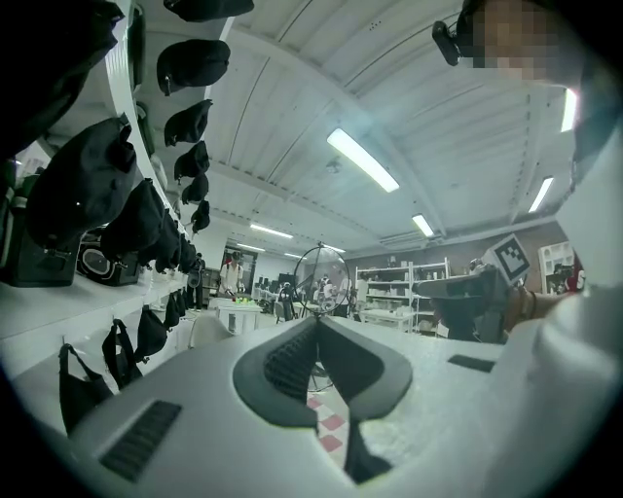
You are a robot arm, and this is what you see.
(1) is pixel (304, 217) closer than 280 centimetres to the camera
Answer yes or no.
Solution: no
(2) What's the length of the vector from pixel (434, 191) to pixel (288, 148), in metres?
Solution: about 2.549 metres
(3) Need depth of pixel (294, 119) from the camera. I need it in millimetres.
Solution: about 1356 millimetres
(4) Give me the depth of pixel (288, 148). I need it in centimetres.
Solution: about 177.5 centimetres
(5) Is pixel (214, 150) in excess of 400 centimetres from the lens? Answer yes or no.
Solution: no
